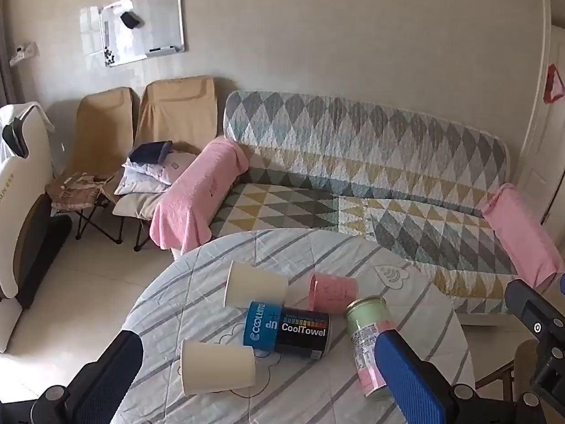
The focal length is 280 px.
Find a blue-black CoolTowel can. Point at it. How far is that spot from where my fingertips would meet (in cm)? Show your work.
Where the fingertips would meet: at (256, 324), depth: about 13.1 cm
Blue-black CoolTowel can: at (279, 329), depth: about 34.4 cm
Forward = object depth - fingertip depth = 34.4 - 13.1 = 21.3 cm
Right of the fingertips: about 2.9 cm
Down from the fingertips: about 6.3 cm
Distance = sqrt(forward^2 + right^2 + down^2) = sqrt(21.3^2 + 2.9^2 + 6.3^2) = 22.4 cm
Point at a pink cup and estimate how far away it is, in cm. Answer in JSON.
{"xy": [330, 294], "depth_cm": 38.5}
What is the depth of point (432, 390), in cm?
6.5
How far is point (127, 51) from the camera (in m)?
1.26
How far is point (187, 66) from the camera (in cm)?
131.0
